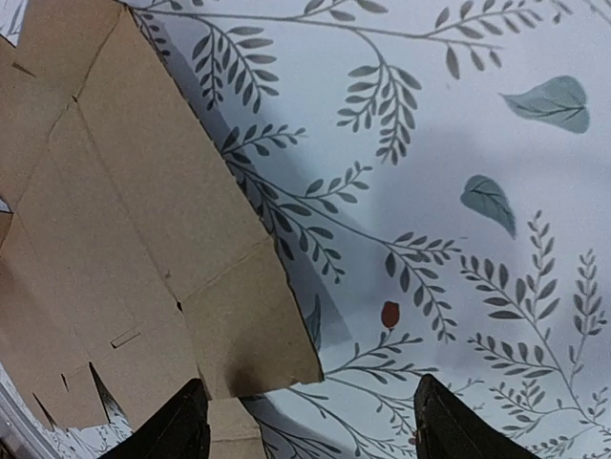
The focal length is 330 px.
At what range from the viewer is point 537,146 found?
8.0cm

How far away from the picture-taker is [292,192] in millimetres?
104

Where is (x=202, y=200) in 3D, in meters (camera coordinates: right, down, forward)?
(-0.035, -0.009, 0.104)

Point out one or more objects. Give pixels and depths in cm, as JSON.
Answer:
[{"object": "cardboard", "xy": [124, 239], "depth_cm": 12.5}]

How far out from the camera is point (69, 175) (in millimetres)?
129

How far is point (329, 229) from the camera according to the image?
0.103m

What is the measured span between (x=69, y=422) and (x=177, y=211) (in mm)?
232

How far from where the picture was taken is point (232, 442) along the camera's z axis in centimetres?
13.0

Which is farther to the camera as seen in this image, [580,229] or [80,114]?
[80,114]

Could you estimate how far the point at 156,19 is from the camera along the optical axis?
0.340 feet

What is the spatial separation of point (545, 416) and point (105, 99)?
0.741 feet

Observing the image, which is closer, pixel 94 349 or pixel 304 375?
pixel 304 375

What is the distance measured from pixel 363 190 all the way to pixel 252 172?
3.7 centimetres

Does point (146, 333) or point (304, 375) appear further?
point (146, 333)

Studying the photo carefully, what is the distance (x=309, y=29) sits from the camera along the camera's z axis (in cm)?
9.1

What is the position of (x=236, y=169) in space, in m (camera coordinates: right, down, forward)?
(-0.024, -0.020, 0.108)

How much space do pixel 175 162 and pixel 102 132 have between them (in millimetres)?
46

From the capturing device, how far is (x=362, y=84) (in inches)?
3.58
